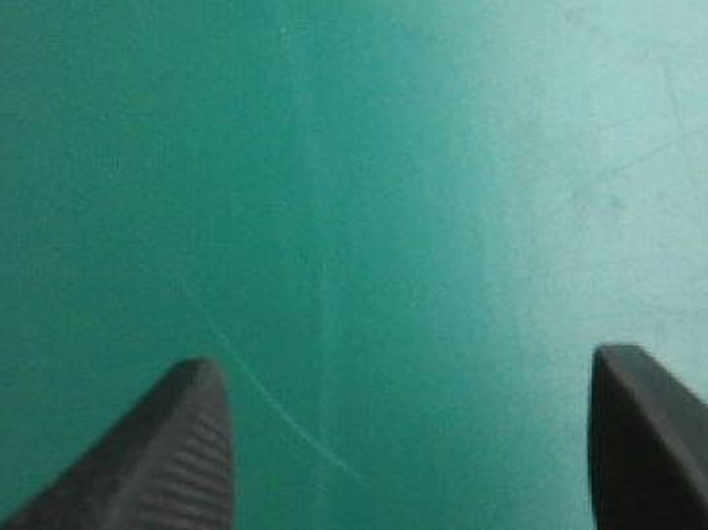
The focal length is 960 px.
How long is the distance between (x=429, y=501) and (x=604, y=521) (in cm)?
27.5

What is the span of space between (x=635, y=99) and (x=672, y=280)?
7.5cm

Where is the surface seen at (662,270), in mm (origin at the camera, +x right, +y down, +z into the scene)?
(122, 2, 379)

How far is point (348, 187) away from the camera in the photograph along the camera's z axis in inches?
15.81

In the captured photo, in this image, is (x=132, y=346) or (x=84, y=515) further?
(x=132, y=346)

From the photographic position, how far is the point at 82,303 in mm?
414

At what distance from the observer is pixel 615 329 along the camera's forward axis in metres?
0.38

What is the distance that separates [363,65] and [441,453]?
16.4 cm

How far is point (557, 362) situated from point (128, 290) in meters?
0.18

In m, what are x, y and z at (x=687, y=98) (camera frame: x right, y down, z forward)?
(0.137, -0.068, 0.385)

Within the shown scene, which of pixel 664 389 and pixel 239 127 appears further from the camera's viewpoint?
pixel 239 127

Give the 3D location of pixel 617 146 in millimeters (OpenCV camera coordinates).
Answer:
(108, -48, 386)

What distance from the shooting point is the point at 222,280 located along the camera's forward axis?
15.97 inches

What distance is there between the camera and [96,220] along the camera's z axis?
0.42m

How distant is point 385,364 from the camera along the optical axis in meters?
0.39

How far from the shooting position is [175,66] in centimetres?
41.9

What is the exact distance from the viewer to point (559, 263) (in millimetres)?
385

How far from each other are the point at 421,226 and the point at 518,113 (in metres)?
0.06

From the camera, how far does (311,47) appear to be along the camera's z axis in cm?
41.1

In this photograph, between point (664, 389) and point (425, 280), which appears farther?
point (425, 280)

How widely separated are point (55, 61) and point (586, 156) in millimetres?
236
